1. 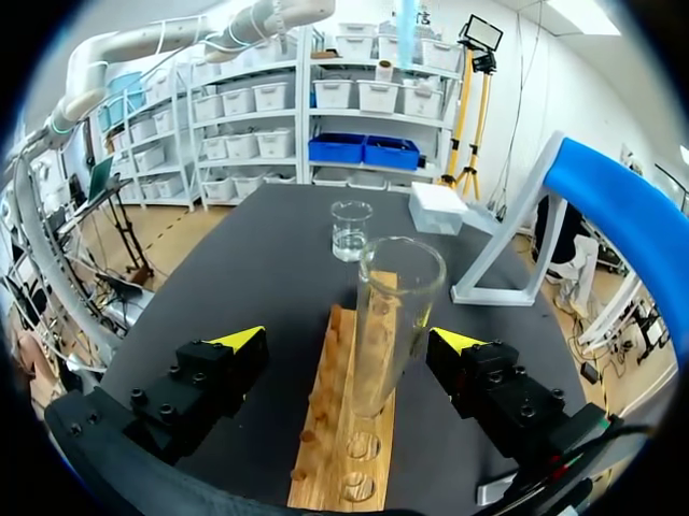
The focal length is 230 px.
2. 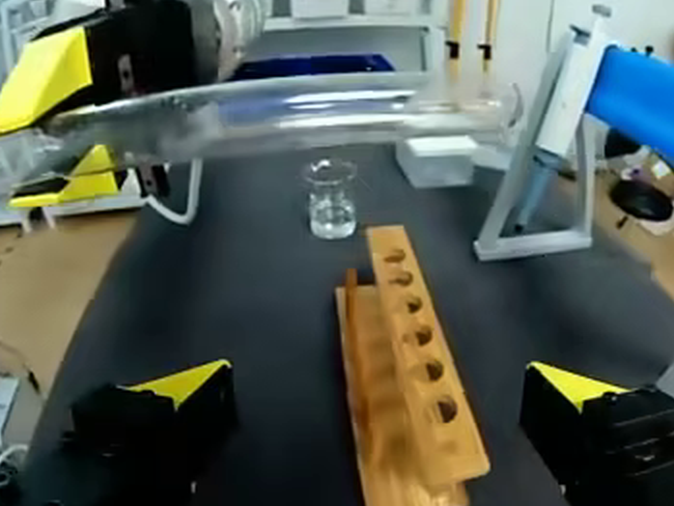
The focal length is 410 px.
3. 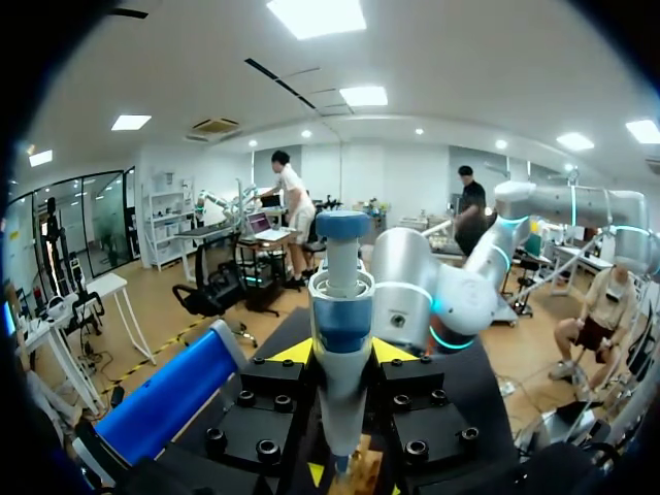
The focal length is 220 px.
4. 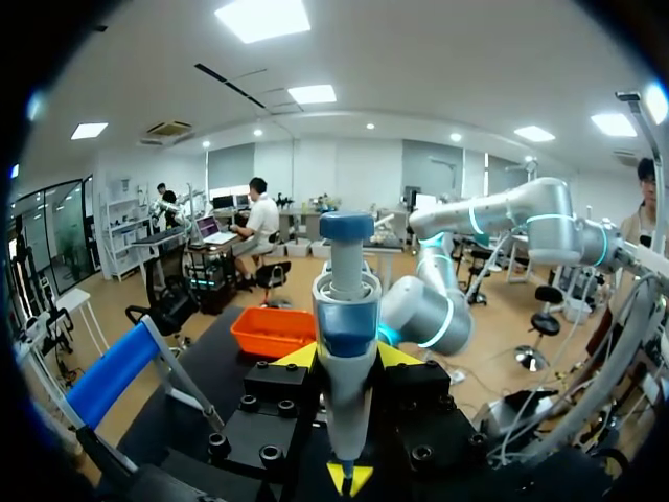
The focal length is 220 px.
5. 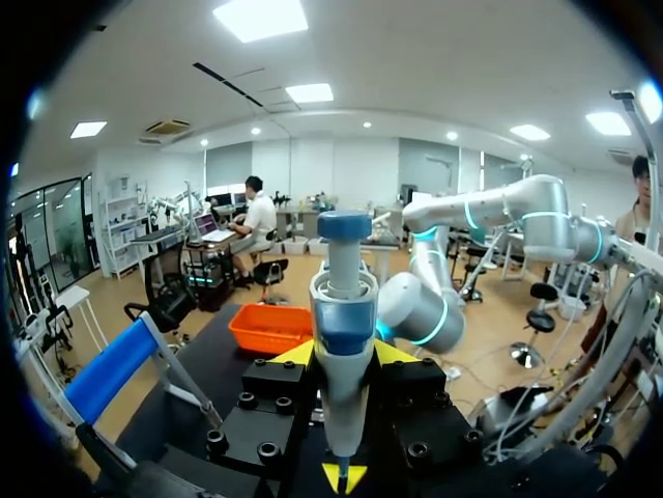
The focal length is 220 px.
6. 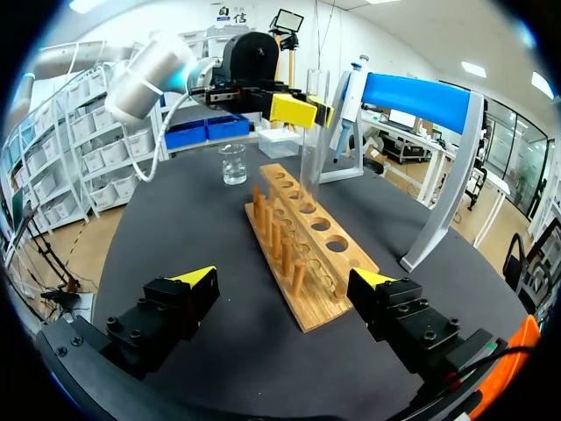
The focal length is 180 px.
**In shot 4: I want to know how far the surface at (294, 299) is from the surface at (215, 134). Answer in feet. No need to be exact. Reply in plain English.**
The estimated distance from the surface at (215, 134) to the surface at (294, 299) is 13 ft.

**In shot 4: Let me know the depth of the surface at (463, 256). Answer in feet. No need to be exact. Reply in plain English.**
From where the picture was taken, the surface at (463, 256) is about 14 ft away.

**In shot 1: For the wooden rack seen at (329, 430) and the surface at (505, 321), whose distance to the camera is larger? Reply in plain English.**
Between the wooden rack seen at (329, 430) and the surface at (505, 321), the one lying at greater depth is the surface at (505, 321).

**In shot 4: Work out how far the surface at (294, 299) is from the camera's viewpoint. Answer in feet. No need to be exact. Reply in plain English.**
Along the camera's viewing axis, the surface at (294, 299) is 8 ft out.

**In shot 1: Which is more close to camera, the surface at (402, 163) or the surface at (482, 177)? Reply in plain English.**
Between the surface at (482, 177) and the surface at (402, 163), the nearer to the camera turns out to be the surface at (402, 163).

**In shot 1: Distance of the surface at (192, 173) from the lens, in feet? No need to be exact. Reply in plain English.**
The distance between the camera and the surface at (192, 173) comes out to 7 ft.

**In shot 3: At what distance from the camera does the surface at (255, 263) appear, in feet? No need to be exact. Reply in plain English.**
The distance from the camera to the surface at (255, 263) is 7 ft.

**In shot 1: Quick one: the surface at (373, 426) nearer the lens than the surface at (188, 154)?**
yep

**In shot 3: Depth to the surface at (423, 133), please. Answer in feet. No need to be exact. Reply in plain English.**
The camera depth at the surface at (423, 133) is 12 ft.

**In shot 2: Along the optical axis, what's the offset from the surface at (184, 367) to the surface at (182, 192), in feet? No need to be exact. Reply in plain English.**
Depth-wise, the surface at (182, 192) exceeds the surface at (184, 367) by 1 ft.

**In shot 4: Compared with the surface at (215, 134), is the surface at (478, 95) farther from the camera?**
nope

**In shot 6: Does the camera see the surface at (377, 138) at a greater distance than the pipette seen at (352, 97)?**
yep

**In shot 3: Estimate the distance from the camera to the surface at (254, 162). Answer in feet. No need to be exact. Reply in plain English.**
The distance from the camera to the surface at (254, 162) is 19 ft.

